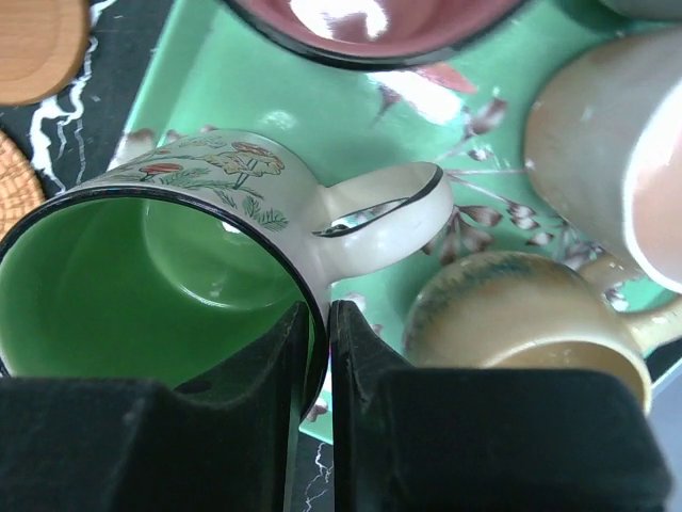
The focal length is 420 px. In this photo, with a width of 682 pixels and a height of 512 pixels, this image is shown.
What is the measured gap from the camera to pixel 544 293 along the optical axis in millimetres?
165

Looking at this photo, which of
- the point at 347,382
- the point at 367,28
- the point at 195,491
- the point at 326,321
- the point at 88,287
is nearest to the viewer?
the point at 195,491

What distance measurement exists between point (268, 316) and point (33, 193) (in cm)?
14.1

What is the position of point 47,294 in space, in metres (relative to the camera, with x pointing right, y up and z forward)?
(-0.096, -0.011, 0.136)

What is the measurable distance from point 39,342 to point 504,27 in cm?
22.1

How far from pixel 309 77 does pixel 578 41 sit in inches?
4.86

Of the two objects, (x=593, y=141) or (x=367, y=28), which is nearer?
(x=593, y=141)

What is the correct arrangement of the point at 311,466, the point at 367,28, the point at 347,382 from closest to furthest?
the point at 347,382 < the point at 367,28 < the point at 311,466

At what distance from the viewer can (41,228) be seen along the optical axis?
117 mm

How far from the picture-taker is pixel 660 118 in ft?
0.387

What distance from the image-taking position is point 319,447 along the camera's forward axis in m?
0.301

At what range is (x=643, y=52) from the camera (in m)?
0.140

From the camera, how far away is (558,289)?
0.549ft

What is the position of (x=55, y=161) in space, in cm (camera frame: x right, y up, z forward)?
(-14.6, 5.0, 21.2)

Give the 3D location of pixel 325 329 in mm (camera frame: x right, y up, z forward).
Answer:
(-5, -20, 123)

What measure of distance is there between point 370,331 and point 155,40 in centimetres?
17.2

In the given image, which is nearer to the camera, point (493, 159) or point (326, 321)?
point (326, 321)

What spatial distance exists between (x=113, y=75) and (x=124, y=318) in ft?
0.383

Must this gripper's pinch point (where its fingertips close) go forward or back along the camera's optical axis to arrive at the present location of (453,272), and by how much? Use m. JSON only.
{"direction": "forward", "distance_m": 0.046}

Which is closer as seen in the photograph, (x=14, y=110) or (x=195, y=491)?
(x=195, y=491)

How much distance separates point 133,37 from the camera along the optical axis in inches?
7.48

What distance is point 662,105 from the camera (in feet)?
0.384

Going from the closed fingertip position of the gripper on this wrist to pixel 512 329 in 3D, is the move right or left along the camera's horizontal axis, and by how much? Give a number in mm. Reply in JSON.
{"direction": "right", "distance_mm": 71}

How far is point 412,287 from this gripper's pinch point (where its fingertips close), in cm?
10.4

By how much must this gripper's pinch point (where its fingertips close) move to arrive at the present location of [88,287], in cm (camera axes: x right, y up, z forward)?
(-8.5, 0.7, 0.3)

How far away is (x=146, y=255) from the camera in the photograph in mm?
178
